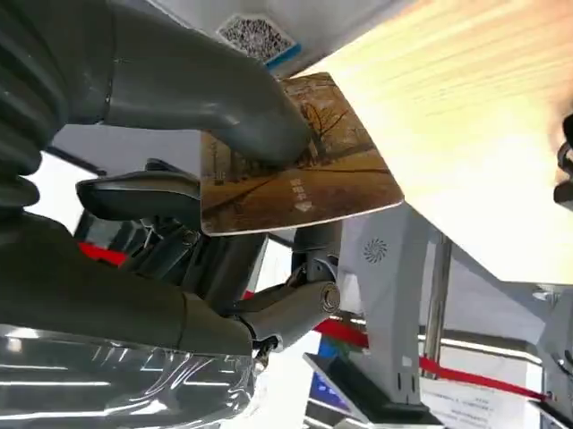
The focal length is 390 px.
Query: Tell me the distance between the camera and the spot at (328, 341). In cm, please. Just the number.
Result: 124.1
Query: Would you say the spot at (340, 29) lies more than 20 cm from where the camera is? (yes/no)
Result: No.
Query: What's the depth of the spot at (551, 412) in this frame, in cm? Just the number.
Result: 264.0
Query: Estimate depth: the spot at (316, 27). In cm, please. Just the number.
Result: 14.1
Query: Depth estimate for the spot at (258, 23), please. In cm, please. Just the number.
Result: 14.5
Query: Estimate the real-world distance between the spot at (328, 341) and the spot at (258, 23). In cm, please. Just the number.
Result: 120.7
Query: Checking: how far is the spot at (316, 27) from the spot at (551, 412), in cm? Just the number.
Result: 346.4
